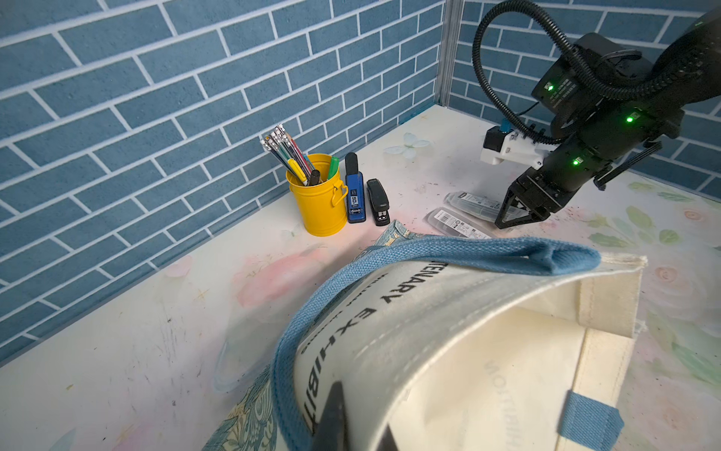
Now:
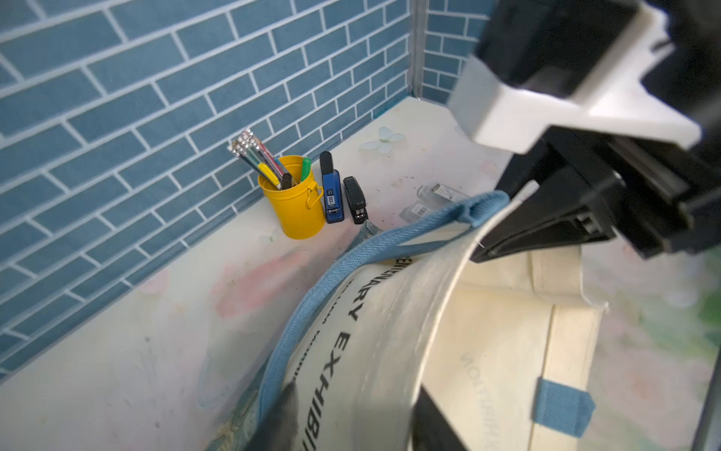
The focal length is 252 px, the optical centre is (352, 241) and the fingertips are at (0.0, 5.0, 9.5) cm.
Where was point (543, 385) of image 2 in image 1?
[572, 398]
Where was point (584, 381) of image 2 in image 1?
[614, 398]
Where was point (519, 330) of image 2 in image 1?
[550, 342]
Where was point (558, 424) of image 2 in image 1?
[585, 439]
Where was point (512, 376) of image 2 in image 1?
[540, 387]
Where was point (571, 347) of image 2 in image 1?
[604, 362]
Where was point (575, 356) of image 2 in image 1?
[608, 372]
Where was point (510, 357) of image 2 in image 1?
[539, 368]
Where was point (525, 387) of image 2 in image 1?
[553, 399]
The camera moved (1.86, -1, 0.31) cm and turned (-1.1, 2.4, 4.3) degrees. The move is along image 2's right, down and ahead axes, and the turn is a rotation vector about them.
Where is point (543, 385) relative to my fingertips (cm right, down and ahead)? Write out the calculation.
In image 1: (572, 398)
Lens distortion: small
Without the rotation = (572, 398) rotated by (1.1, -2.4, -4.3) degrees = (562, 370)
Shift in x = 562 - 543 = 19 px
Pixels from centre = 562 - 352 = 210 px
Depth = (focal length * move right - pixels from centre * move ahead) / shift = (252 * 1.86 - 210 * 0.31) / 19 = (468.72 - 65.1) / 19 = 403.62 / 19 = 21.2 cm
Right of the camera: about 16.1 cm
Down from the camera: about 11.2 cm
Offset = (right, down, depth) - fingertips = (16.1, 11.2, 21.2) - (0.0, 5.0, 9.5) = (16.1, 6.2, 11.7) cm
Between the fingers? no
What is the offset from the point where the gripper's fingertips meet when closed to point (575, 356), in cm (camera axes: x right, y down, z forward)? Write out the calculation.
In image 1: (608, 372)
Lens distortion: small
Without the rotation = (608, 372) rotated by (1.1, -2.4, -4.3) degrees = (594, 343)
Shift in x = 594 - 575 = 19 px
Pixels from centre = 594 - 352 = 242 px
Depth = (focal length * move right - pixels from centre * move ahead) / shift = (252 * 1.86 - 242 * 0.31) / 19 = (468.72 - 75.02) / 19 = 393.7 / 19 = 20.7 cm
Right of the camera: about 18.5 cm
Down from the camera: about 8.9 cm
Offset = (right, down, depth) - fingertips = (18.5, 8.9, 20.7) - (0.0, 5.0, 9.5) = (18.5, 3.9, 11.2) cm
Between the fingers? no
